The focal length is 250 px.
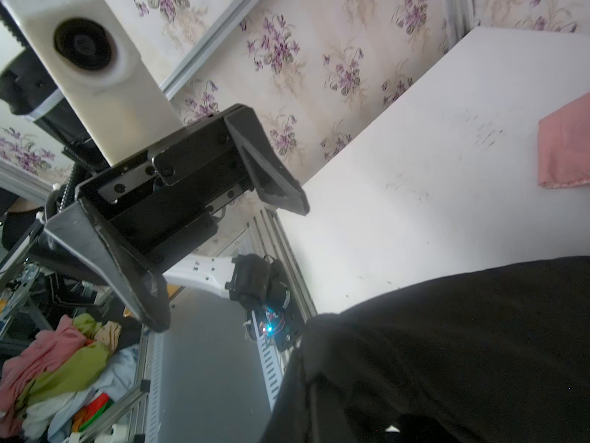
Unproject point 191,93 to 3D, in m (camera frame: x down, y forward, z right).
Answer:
(-0.276, 0.580, -0.236)

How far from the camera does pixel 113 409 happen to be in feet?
2.355

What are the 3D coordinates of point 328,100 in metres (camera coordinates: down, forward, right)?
(-0.314, 0.683, 0.093)

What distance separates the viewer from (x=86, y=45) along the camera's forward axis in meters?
0.110

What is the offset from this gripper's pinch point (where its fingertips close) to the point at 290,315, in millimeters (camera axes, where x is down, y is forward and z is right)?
(135, 429, -11)

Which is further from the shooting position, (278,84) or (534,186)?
(278,84)

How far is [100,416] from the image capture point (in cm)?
74.0

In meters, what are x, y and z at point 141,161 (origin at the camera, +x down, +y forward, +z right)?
(-0.036, 0.162, -0.098)

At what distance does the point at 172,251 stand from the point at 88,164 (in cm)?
12.7

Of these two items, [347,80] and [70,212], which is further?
[347,80]

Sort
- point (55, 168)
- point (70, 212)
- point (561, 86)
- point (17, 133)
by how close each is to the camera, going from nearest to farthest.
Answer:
1. point (70, 212)
2. point (561, 86)
3. point (17, 133)
4. point (55, 168)

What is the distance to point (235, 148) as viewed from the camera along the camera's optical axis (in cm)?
18.2

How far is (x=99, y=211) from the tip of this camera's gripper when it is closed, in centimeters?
14.7

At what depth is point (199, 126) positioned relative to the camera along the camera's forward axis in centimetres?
16.2

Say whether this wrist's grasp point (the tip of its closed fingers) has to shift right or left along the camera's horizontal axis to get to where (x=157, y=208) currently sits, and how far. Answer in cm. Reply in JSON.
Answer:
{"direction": "left", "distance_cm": 9.6}

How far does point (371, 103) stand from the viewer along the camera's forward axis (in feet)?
2.375

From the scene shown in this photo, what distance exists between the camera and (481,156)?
1.474 ft

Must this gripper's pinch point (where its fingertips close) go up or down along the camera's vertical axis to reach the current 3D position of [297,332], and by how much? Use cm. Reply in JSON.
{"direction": "down", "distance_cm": 15.7}

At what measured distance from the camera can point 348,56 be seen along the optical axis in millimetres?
636

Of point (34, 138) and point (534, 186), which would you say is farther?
point (34, 138)

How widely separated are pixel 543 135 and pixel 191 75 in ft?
2.155

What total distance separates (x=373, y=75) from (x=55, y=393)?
1.335 m

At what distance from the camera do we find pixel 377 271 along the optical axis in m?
0.466

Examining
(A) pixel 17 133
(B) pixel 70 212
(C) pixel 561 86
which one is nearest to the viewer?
(B) pixel 70 212

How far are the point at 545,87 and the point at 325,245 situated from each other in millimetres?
504

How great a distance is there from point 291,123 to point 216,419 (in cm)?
67.2

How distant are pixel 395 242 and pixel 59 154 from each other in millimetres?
734
